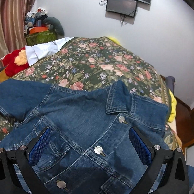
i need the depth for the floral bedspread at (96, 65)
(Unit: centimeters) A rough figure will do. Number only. 35
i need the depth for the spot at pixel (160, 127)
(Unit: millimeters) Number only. 184
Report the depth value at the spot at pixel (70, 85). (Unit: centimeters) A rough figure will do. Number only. 33
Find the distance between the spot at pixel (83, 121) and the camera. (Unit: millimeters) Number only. 220
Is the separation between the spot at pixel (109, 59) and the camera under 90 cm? yes
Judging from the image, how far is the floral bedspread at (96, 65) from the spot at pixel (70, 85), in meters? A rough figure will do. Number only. 0.13
